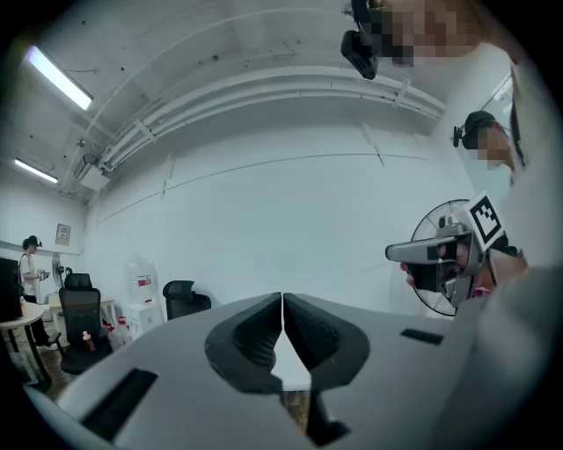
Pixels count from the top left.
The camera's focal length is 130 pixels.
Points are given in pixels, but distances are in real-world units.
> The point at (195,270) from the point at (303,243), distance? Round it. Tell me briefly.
They're about 100 centimeters apart.
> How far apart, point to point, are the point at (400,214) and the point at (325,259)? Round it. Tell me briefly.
About 83 centimeters.
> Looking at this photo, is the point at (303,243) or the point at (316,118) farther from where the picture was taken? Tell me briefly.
It would be the point at (316,118).
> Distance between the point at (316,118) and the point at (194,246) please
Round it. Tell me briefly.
195 centimeters
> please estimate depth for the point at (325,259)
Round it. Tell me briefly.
I'd estimate 98 centimeters.
